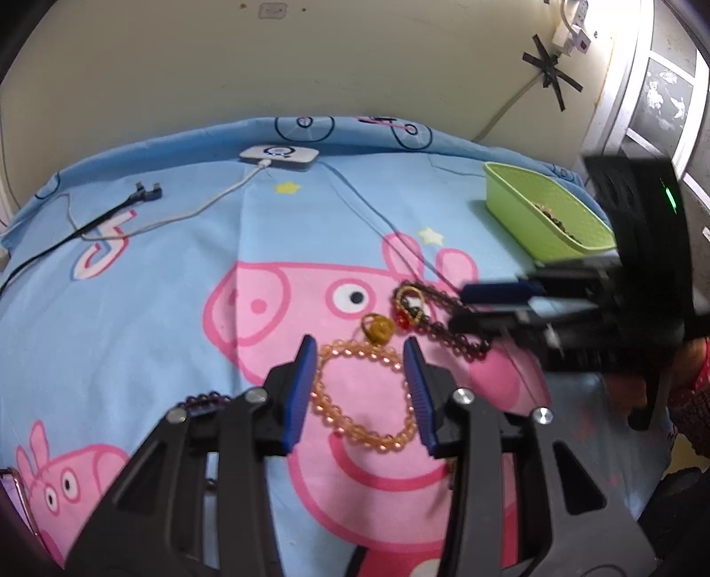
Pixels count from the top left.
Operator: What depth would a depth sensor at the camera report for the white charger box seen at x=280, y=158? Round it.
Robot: about 12 inches
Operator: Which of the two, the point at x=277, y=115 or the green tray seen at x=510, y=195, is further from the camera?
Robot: the point at x=277, y=115
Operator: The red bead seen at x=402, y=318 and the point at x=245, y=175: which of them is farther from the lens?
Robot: the point at x=245, y=175
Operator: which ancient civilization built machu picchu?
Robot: the inca built it in the 15th century.
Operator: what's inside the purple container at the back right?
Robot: it's actually green, with some small dark items inside
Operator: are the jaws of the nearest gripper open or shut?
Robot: they're open, with a gap between the two tips.
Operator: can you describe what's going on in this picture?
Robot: a black gripper is reaching over a blue cloth printed with pink cartoon pigs, with beaded bracelets and rings lying on it. a second gripper comes in from the right, where part of a person's hand shows. a green container, some cables and a white device sit further back.
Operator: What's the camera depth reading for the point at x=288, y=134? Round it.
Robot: about 13 inches
